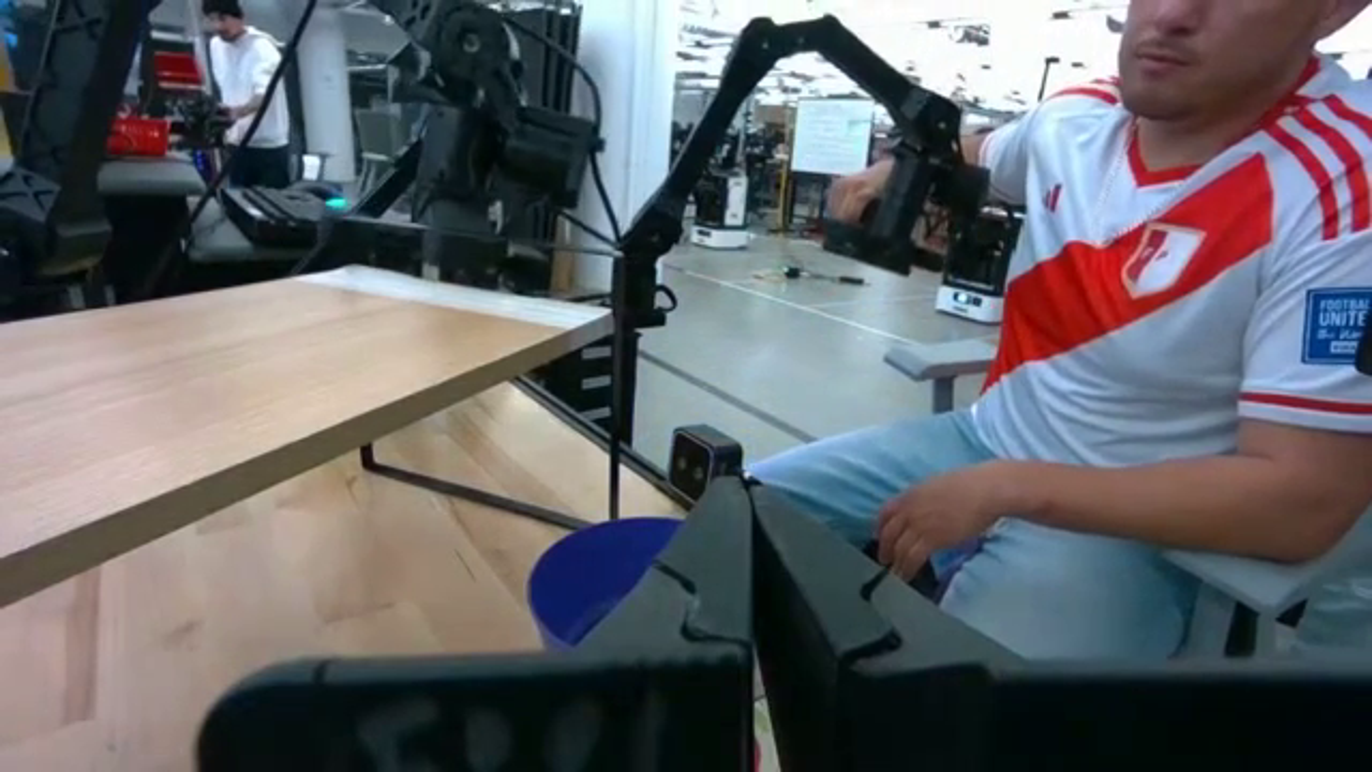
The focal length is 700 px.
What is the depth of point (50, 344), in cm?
29.4
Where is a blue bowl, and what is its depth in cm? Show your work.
Location: (592, 567)
Edge pixels: (537, 622), (640, 519)
Span in pixels = √((640 - 537)² + (622 - 519)²) = 146 px
Actual span ≈ 7.2 cm
Depth = focal length × actual span / span in pixels = 700 × 7.2 / 146 = 34.5 cm
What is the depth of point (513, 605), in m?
0.405
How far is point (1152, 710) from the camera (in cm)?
3.6
